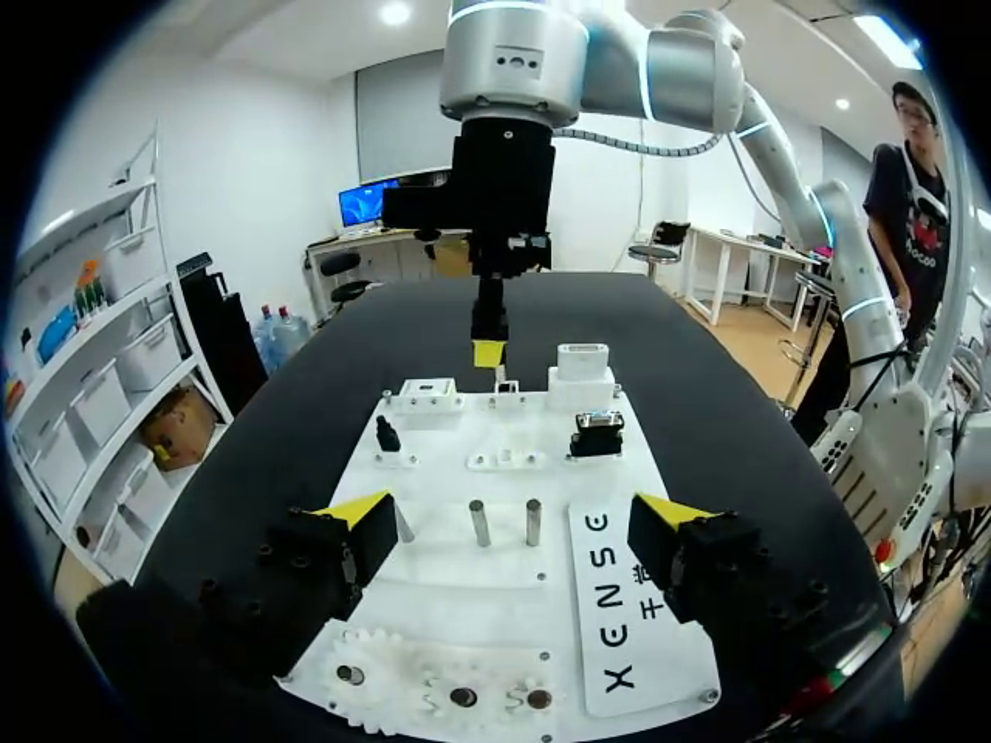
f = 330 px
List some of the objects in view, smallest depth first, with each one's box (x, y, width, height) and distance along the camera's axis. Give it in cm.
- metal peg: [526, 498, 16, 48], 16.7 cm
- metal peg: [469, 500, 22, 48], 16.8 cm
- white desk: [683, 228, 136, 105], 180.3 cm
- black stool: [627, 221, 64, 61], 180.9 cm
- black stool: [319, 252, 54, 65], 187.8 cm
- computer monitor: [339, 180, 60, 48], 245.1 cm

